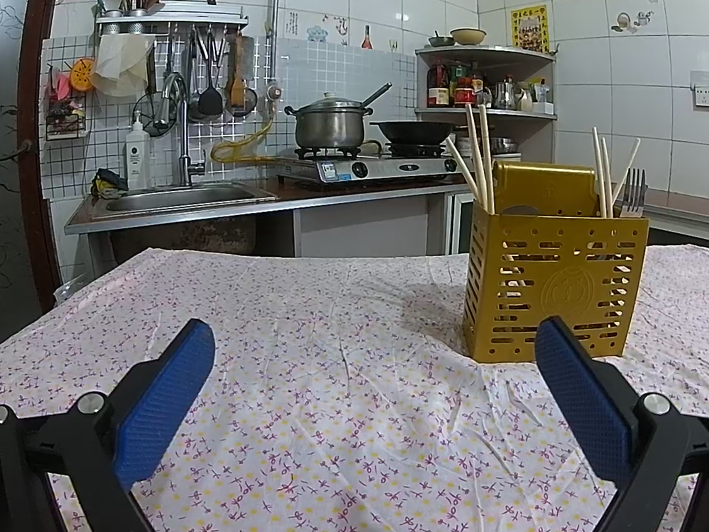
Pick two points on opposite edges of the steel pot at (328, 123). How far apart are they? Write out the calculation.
True size ≈ 17.7 cm
Edge pixels: (337, 97), (346, 147)
Size in pixels = √((346 - 337)² + (147 - 97)²) = 51 px
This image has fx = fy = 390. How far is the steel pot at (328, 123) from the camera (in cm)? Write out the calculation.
Distance from the camera = focal length × true size / size in pixels = 390 × 17.7 / 51 = 135.4 cm
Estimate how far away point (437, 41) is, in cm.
191.1
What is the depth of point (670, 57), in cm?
131.4
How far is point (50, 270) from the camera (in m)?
1.11
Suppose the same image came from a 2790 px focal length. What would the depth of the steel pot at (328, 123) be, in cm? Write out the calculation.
Distance from the camera = focal length × true size / size in pixels = 2790 × 17.7 / 51 = 968.3 cm
